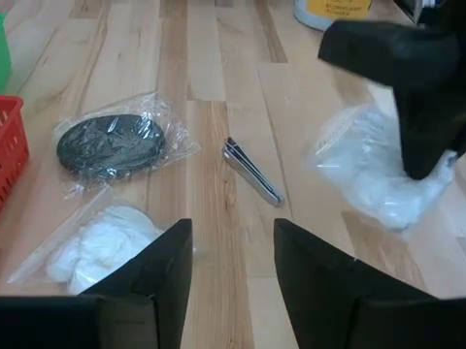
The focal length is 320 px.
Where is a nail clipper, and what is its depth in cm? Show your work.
Position in the image: (252, 174)
Edges: (224, 144), (278, 205)
Size in the image = sqrt((278 - 224)**2 + (205 - 144)**2) = 81 px
Real size ~ 7.5 cm
Depth = focal length * real size / size in the image = 320 * 7.5 / 81 = 29.6 cm
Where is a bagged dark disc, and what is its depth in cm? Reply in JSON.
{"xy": [112, 145], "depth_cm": 29.1}
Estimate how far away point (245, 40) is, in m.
0.44
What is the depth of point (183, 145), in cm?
30.6
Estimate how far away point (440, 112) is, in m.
0.17
